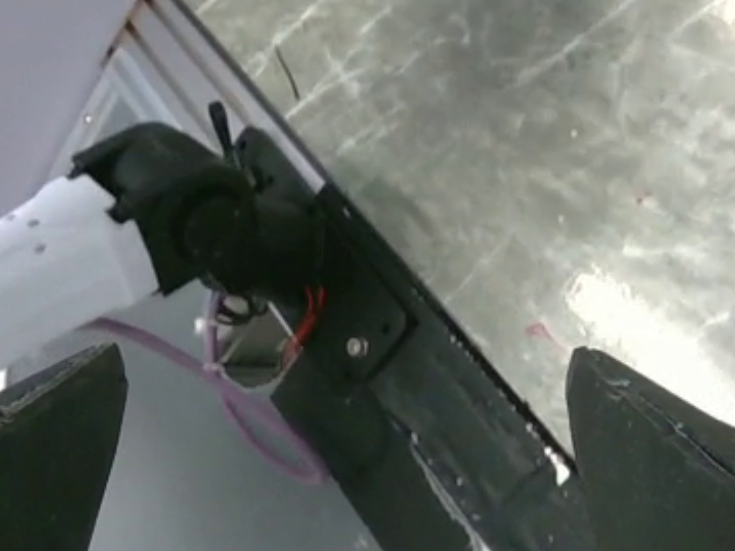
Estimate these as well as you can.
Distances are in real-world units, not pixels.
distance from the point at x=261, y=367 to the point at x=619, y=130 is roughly 0.273 meters
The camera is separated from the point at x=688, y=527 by 0.090 meters.
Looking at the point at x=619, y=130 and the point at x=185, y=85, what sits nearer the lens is the point at x=619, y=130.
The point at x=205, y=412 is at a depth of 0.568 meters.
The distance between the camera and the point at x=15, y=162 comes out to 0.711 meters.
